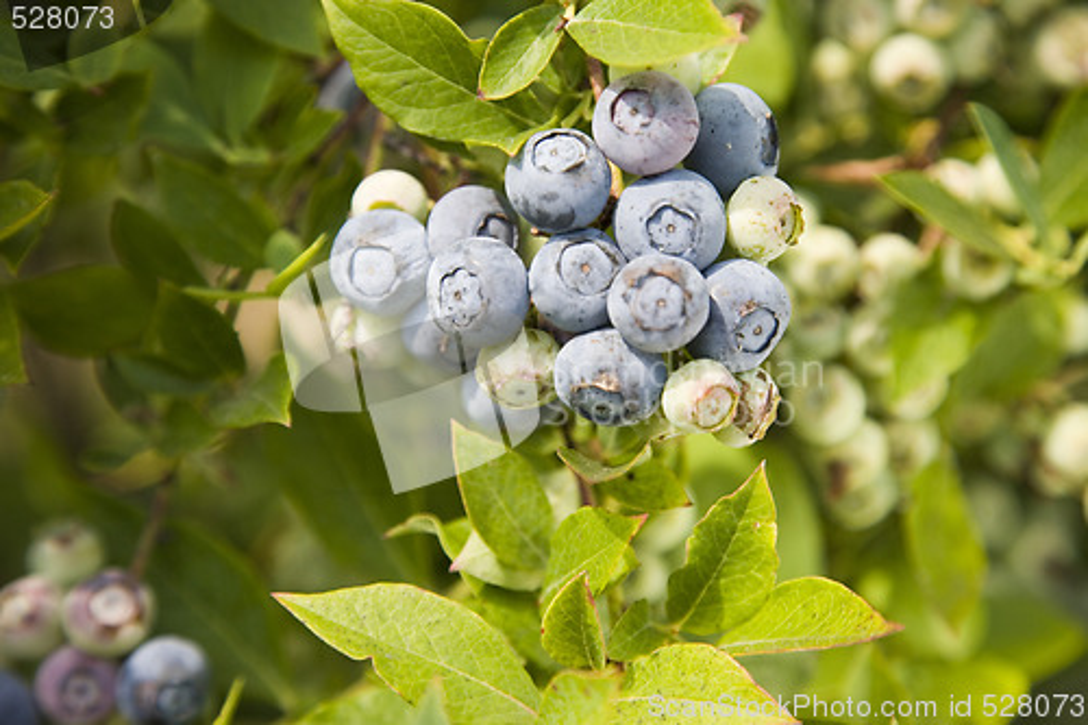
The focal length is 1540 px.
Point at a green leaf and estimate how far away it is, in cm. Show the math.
Position in the image: (693, 689)
Edge pixels: (623, 684), (795, 721)
Size in pixels = √((795 - 623)² + (721 - 684)²) = 176 px
Actual size ≈ 2.3 cm
Distance from the camera = focal length · actual size / size in pixels = 1540 · 2.3 / 176 = 20.1 cm
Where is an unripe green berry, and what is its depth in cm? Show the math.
Position in the image: (764, 218)
Edge pixels: (758, 260), (769, 177)
Size in pixels = √((769 - 758)² + (260 - 177)²) = 84 px
Actual size ≈ 1.1 cm
Distance from the camera = focal length · actual size / size in pixels = 1540 · 1.1 / 84 = 20.2 cm
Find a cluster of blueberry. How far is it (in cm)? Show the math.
Position in the image: (597, 275)
Edge pixels: (336, 284), (797, 236)
Size in pixels = √((797 - 336)² + (284 - 236)²) = 463 px
Actual size ≈ 6.0 cm
Distance from the camera = focal length · actual size / size in pixels = 1540 · 6.0 / 463 = 20.0 cm
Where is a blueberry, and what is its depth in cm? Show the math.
Position in the image: (734, 138)
Edge pixels: (732, 83), (732, 194)
Size in pixels = 194 - 83 = 111 px
Actual size ≈ 1.5 cm
Distance from the camera = focal length · actual size / size in pixels = 1540 · 1.5 / 111 = 20.8 cm
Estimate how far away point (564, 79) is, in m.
0.21
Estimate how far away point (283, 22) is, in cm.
25.1
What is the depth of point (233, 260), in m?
0.25
